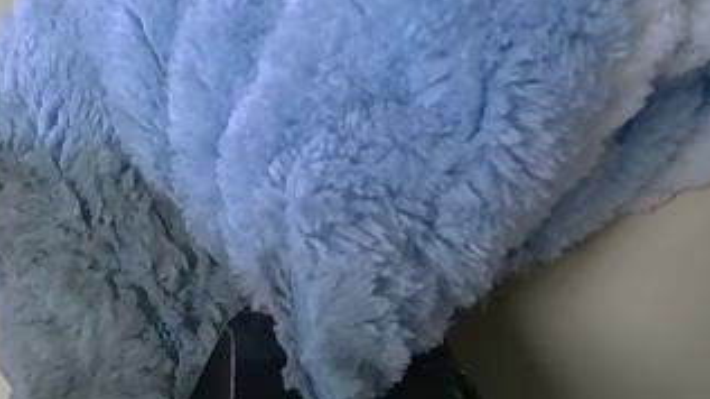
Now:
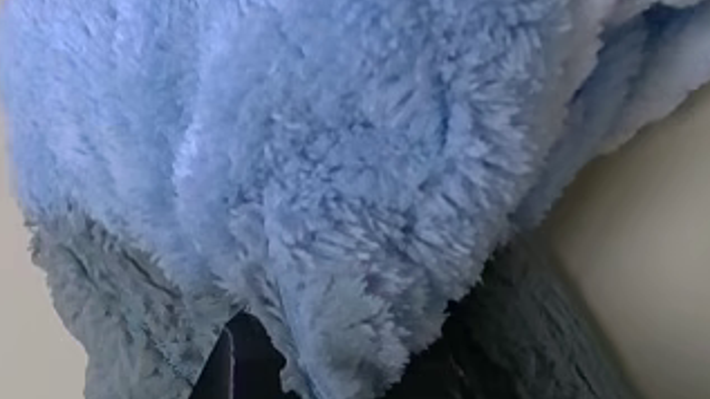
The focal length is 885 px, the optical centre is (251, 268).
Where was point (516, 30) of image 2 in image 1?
moved
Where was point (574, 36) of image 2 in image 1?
moved
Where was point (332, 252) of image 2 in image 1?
moved
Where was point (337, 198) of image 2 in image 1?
moved
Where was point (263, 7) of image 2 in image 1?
moved
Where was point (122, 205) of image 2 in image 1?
moved
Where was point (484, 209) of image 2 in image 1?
moved
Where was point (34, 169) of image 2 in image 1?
moved
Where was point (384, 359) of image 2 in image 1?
moved
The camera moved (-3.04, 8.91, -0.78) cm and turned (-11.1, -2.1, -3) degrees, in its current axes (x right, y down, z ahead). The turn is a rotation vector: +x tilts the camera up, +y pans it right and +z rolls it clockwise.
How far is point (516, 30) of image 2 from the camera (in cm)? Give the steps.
Same point in image 1: it moved, so can't triangulate
Depth by eye ≈ 9.2 cm
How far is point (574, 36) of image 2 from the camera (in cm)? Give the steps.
Same point in image 1: it moved, so can't triangulate
Depth by eye ≈ 9.5 cm
